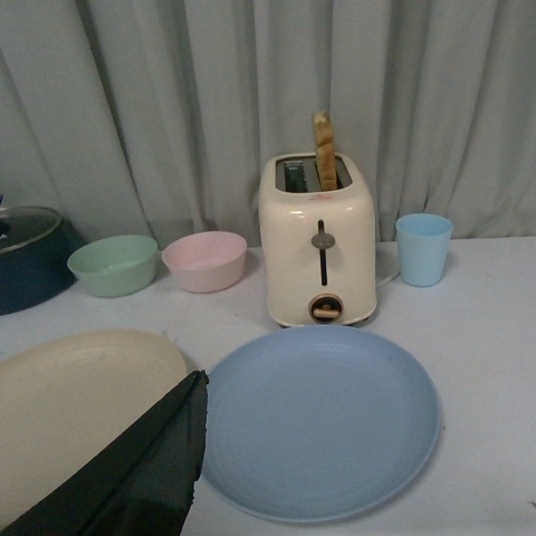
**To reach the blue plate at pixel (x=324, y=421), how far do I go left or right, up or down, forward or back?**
You'd move 0.019 m left, 0.255 m down and 0.211 m forward.

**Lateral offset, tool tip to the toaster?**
Roughly 0.028 m left for the toaster.

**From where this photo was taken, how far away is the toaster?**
I'd estimate 0.456 m.

